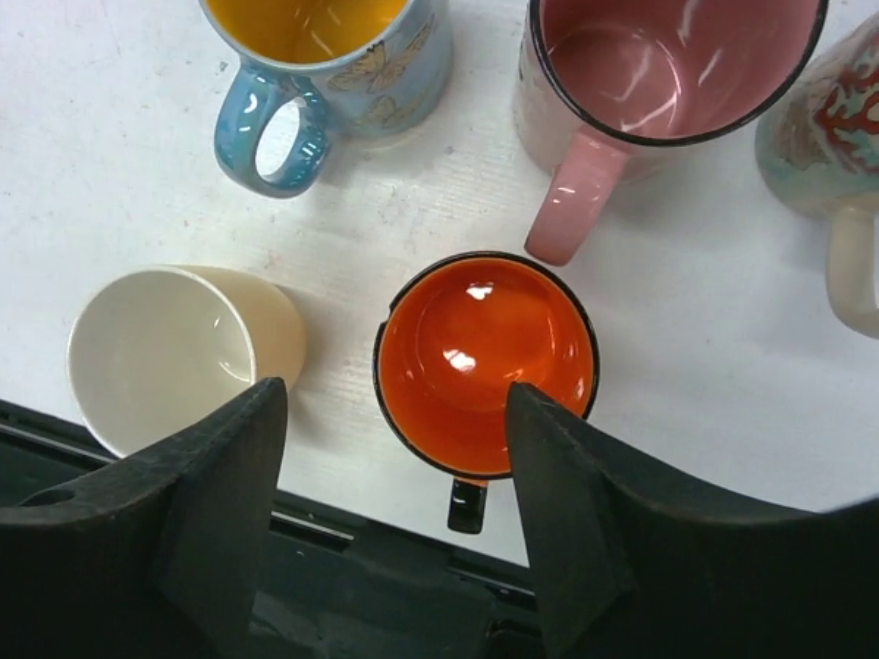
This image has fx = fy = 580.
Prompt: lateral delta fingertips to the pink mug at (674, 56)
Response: 12.9 centimetres right

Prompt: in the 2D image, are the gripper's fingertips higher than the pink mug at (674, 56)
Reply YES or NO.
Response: NO

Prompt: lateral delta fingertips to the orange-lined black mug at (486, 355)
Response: 4.4 centimetres right

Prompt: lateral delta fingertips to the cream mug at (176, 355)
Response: 11.3 centimetres left

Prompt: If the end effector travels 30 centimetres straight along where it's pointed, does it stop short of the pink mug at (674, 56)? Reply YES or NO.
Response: NO

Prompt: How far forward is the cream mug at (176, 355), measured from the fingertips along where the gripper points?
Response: 9.1 centimetres

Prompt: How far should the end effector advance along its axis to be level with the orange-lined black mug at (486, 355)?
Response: 9.7 centimetres

